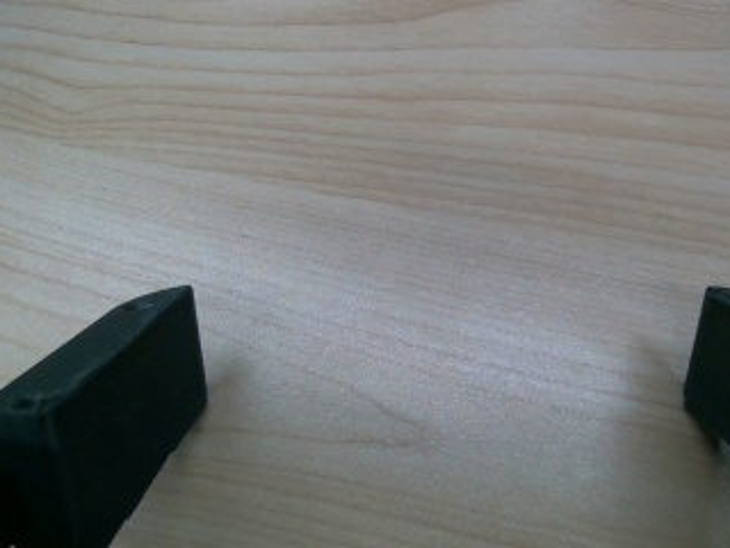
Camera-wise, the point at 343,414 or the point at 254,213, which is closer? point at 343,414
At what distance from the camera does the point at 144,320 appear, in mm? Number only. 72
How far away does the point at 546,501 sit from the point where this was shot, in mm? Number only. 88
How far back is the point at 69,167 relative to the point at 368,437, as seen by the camera, in mm? Number only. 34
How far into the scene is the point at 268,222, counting from the camera, in mm? Number only. 118
